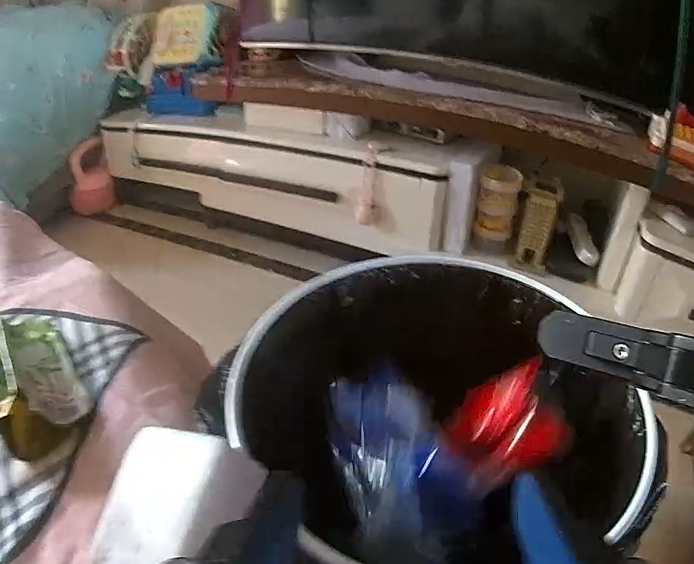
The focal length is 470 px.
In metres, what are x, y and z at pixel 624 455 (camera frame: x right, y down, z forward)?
(0.131, 0.079, 0.187)

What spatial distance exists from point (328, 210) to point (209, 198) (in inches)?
15.41

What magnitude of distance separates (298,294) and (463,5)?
96.7cm

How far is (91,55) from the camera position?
1289 millimetres

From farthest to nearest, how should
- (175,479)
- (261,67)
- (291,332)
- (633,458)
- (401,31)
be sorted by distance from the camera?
(261,67) > (401,31) > (291,332) > (633,458) > (175,479)

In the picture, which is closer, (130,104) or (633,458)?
(633,458)

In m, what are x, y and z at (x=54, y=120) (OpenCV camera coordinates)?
(-0.939, -0.549, 1.252)

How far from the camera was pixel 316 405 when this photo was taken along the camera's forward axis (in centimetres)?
26.9

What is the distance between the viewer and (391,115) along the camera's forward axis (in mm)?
947

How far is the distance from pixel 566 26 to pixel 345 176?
1.956ft

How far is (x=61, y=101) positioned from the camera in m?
1.25

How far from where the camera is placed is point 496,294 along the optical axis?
27.8 centimetres

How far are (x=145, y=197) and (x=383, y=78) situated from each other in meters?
0.90

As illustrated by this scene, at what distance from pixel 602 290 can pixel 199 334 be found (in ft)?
2.93

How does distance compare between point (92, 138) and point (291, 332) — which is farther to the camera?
point (92, 138)

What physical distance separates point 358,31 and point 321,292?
3.400 ft

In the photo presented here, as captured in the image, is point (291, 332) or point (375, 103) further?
point (375, 103)

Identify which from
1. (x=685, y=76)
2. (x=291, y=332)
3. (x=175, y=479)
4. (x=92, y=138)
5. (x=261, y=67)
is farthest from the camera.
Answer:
(x=92, y=138)

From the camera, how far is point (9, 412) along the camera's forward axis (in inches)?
7.08

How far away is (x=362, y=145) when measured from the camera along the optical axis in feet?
3.42

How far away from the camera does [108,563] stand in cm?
12.7

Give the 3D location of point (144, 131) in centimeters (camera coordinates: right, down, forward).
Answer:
(-61.0, -46.5, 129.1)

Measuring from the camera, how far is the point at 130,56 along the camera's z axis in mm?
1315
